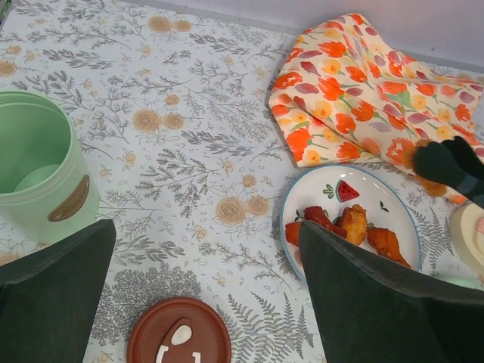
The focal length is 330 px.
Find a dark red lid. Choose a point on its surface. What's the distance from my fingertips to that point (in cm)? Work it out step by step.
Where the fingertips would meet: at (207, 226), depth ≈ 14.9 cm
Dark red lid: at (180, 332), depth ≈ 35.6 cm
Ahead = object depth − fingertip depth = 35.6 − 14.9 = 20.7 cm
Right of the fingertips ≈ -3.2 cm
Down from the fingertips ≈ 14.3 cm
Straight-line distance = √(ahead² + right² + down²) = √(20.7² + (-3.2)² + 14.3²) = 25.4 cm
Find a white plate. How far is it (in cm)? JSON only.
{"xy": [313, 189], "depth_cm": 47.1}
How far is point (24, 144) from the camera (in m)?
0.366
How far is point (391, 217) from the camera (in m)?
0.474
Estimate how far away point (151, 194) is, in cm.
43.6
